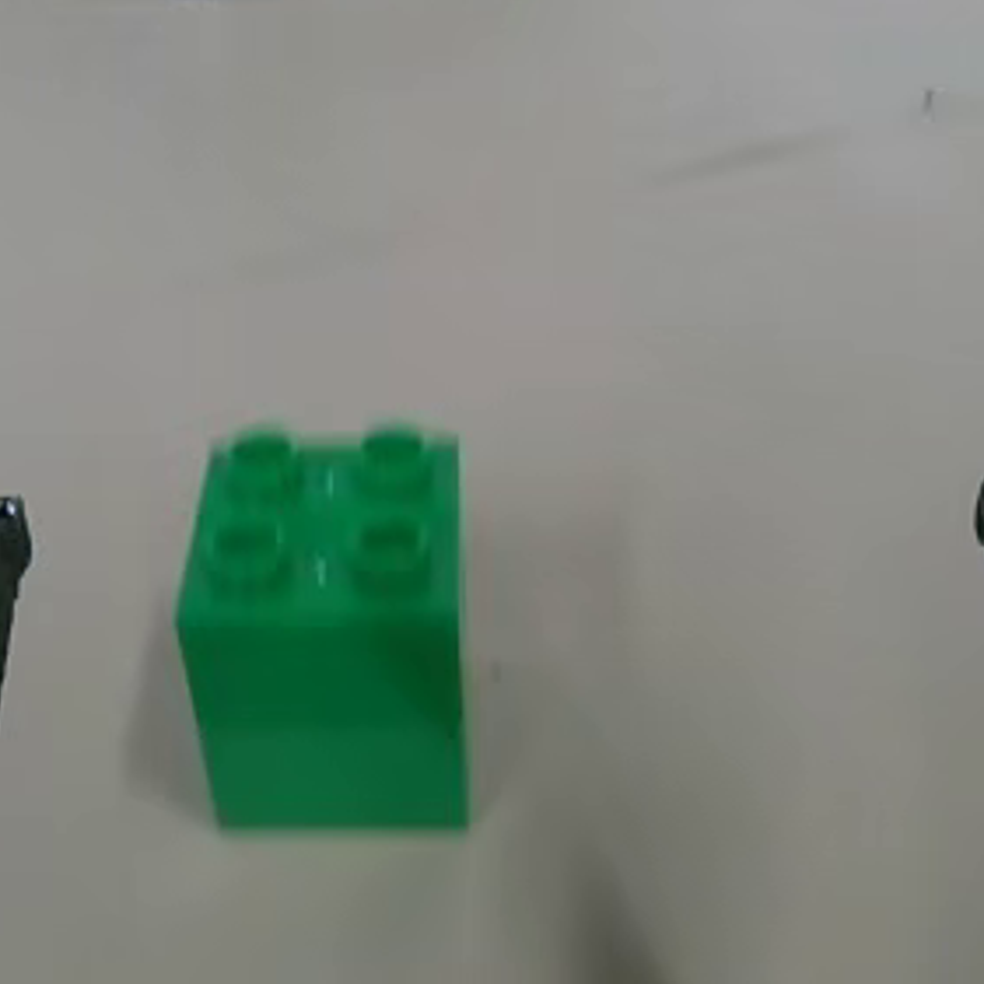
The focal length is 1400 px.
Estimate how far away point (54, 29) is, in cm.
41.8
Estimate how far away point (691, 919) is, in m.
0.159
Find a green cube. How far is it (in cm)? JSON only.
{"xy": [323, 565], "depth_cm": 16.0}
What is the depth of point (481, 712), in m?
0.187
